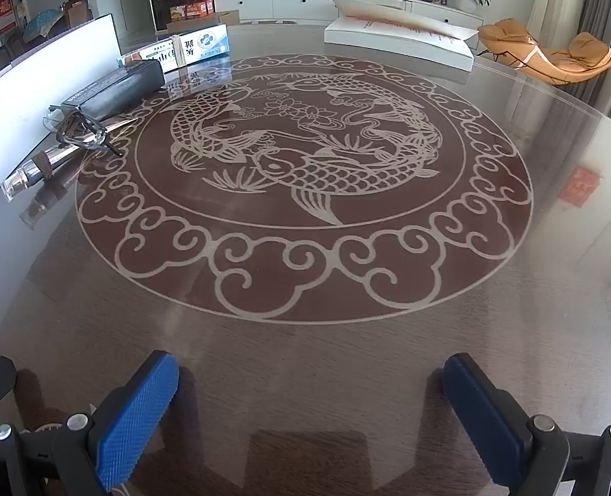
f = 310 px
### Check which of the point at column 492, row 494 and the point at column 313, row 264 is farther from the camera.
The point at column 313, row 264, by depth.

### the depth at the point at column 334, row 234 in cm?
Maybe 15.5 centimetres.

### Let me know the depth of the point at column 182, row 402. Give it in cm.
The depth is 10.4 centimetres.

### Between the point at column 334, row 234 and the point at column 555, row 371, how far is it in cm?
About 13.2 centimetres apart.

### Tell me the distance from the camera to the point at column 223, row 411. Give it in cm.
About 10.3 centimetres from the camera.

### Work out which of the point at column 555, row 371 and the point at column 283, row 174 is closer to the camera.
The point at column 555, row 371 is nearer the lens.

